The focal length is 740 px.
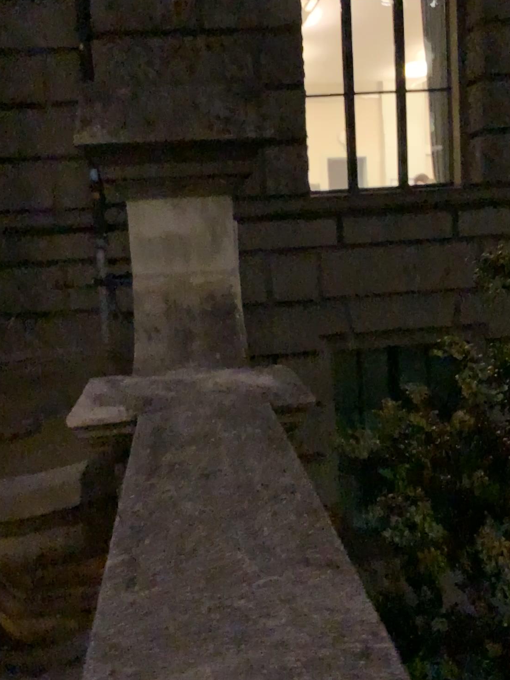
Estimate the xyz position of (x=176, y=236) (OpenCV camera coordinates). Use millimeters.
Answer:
(-303, -398, 2813)

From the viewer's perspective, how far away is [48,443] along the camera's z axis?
7.89 ft

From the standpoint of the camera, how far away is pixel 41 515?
2269 millimetres

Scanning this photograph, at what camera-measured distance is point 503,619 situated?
1986mm

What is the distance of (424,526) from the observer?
1994 millimetres

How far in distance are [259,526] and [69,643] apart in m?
1.97

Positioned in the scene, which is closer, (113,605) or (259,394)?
(113,605)

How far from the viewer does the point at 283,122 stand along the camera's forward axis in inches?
107

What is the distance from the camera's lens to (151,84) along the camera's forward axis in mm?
2924

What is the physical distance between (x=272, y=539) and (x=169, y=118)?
203 cm

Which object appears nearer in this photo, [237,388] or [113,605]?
[113,605]

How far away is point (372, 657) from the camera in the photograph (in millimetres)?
811

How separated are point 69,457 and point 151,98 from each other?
4.58ft

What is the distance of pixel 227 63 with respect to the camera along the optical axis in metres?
2.99

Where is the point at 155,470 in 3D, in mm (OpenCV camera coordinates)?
(-192, 251, 1431)

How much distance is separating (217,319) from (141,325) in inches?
11.0

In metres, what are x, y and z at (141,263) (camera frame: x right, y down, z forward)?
(-0.43, -0.29, 2.80)

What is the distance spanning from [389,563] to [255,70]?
1923mm

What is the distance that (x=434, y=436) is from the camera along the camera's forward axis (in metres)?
2.10

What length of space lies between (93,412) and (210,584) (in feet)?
3.62
